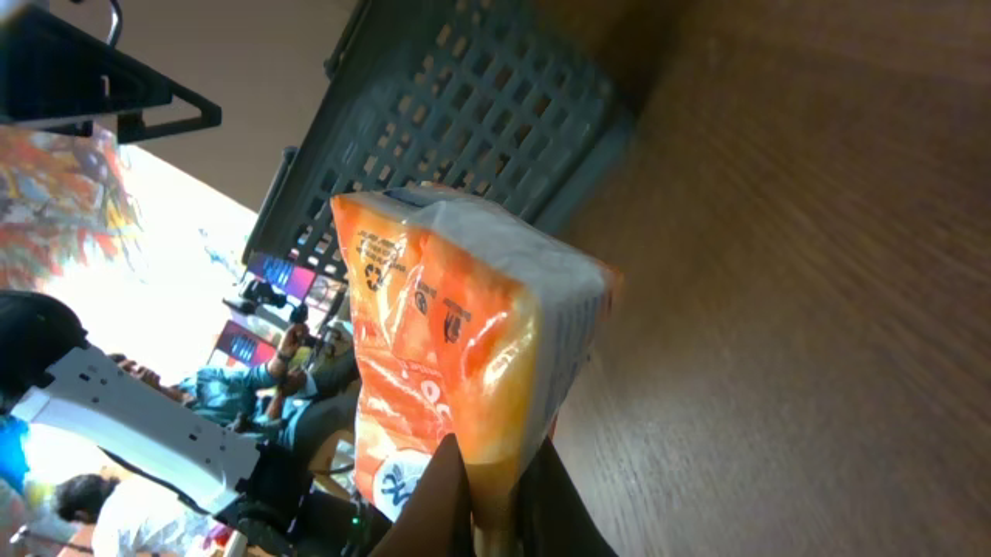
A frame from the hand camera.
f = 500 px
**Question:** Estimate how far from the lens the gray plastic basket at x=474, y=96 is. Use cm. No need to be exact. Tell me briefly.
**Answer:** Estimated at 49cm.

